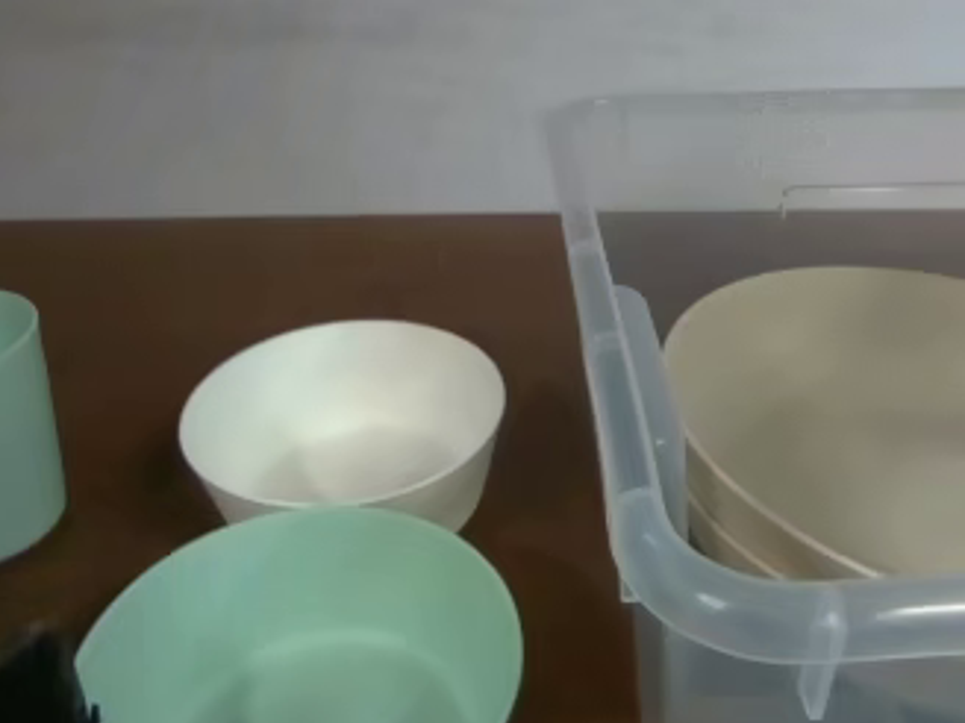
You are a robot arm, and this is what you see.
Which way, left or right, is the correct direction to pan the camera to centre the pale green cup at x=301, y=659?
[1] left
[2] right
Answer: [1] left
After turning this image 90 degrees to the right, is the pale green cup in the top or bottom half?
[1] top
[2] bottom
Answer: [1] top
